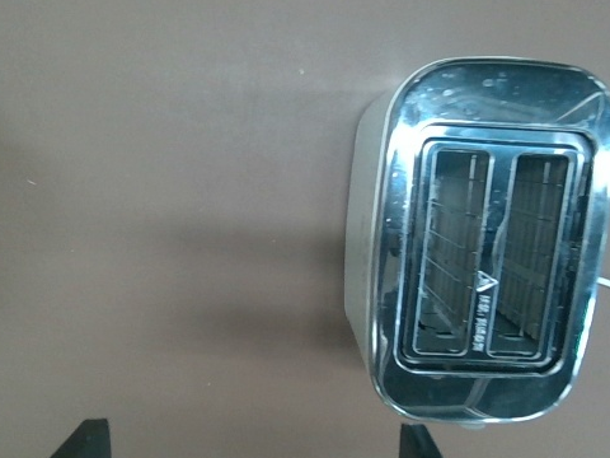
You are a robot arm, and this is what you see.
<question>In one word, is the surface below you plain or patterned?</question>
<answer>Plain</answer>
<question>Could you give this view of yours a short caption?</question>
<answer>Two-slot toaster seen from above</answer>
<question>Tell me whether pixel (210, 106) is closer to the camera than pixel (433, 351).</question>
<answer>no</answer>
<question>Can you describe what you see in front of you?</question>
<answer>I'm looking down at a toaster with a shiny metal top and two empty slots, standing on the right side of a plain brownish surface. A soft shadow falls on the surface to its left. The dark tips of my gripper are just visible along the bottom edge.</answer>
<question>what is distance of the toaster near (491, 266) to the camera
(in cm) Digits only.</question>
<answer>33.4</answer>
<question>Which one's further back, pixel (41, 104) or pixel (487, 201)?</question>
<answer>pixel (41, 104)</answer>
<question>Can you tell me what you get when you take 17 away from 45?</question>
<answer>Taking 17 away from 45 leaves 28.</answer>
